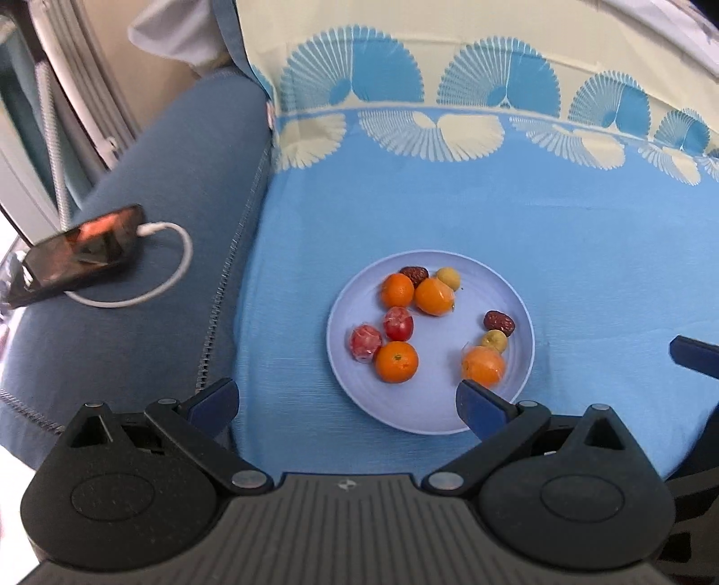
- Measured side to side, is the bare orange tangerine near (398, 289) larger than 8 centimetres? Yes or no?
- no
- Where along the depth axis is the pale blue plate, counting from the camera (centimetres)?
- 29 centimetres
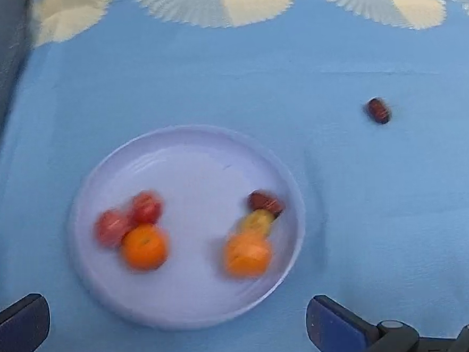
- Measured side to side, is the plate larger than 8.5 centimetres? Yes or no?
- yes
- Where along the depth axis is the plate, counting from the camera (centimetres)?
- 39 centimetres
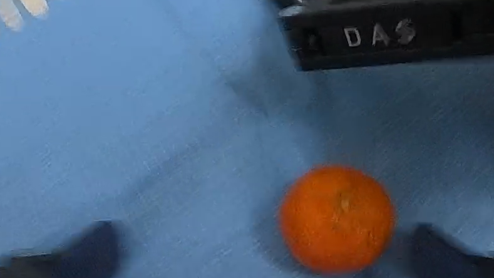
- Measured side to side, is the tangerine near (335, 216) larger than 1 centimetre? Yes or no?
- yes
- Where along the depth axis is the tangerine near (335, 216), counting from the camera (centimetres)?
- 13 centimetres
